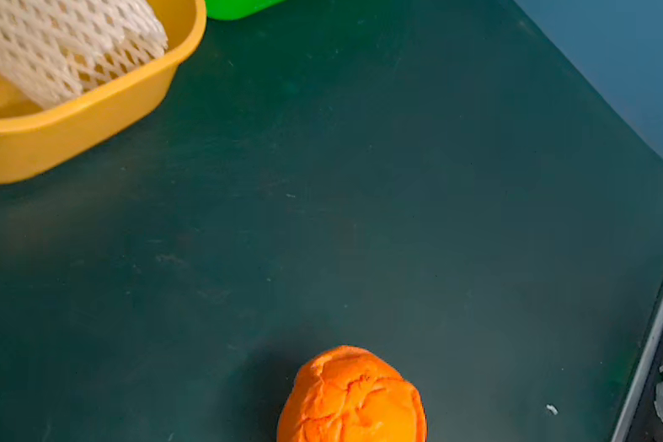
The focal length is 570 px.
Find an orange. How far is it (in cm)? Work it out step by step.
Pixel: (351, 435)
Edge pixels: (282, 416), (425, 434)
Size in the image = √((425 − 282)² + (434 − 416)²) = 144 px
True size ≈ 6.7 cm
Depth = focal length × true size ÷ size in the image = 570 × 6.7 ÷ 144 = 26.5 cm
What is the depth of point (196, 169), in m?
0.331
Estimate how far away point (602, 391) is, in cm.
41.3
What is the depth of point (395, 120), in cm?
42.9
